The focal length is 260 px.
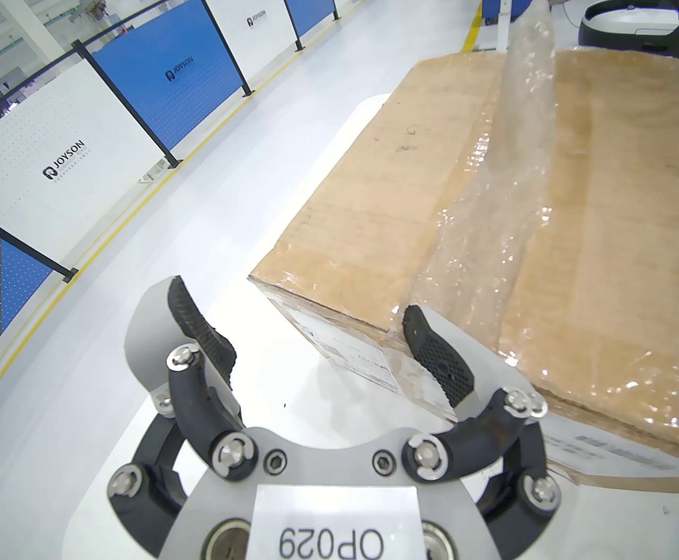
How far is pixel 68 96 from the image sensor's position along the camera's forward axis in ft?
5.67

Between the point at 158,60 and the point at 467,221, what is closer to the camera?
the point at 467,221

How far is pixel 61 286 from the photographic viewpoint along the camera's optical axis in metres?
1.93

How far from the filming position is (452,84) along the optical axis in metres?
0.22

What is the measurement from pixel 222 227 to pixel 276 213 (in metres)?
0.40

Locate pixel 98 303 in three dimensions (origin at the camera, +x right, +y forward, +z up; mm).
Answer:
(-1563, 1639, -111)

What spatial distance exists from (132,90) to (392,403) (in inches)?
125.28

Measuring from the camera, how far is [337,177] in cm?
18.5

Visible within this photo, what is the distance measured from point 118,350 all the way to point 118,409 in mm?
356

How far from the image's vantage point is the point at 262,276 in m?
0.15

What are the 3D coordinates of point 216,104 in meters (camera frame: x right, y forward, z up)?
(-1.280, 2.774, 2.068)

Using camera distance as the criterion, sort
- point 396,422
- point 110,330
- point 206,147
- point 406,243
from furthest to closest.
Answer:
point 206,147 → point 110,330 → point 396,422 → point 406,243

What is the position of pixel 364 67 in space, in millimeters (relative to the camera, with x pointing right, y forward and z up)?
(358, 2487, 2240)

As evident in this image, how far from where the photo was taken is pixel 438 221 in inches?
5.12

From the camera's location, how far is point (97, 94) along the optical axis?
1885 mm

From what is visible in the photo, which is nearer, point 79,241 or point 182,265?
point 182,265

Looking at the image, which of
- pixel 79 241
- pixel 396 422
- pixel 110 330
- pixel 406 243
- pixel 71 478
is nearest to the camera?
pixel 406 243

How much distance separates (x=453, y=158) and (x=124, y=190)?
3009 millimetres

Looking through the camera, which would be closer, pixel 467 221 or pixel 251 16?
pixel 467 221

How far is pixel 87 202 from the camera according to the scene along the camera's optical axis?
2035 mm

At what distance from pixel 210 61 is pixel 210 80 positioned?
0.19 meters

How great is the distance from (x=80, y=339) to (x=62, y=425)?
1.753 feet

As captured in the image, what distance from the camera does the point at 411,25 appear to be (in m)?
2.83
